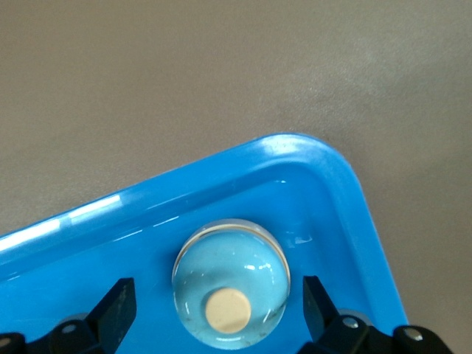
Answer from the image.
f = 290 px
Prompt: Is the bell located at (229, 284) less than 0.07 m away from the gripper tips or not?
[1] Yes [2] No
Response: [1] Yes

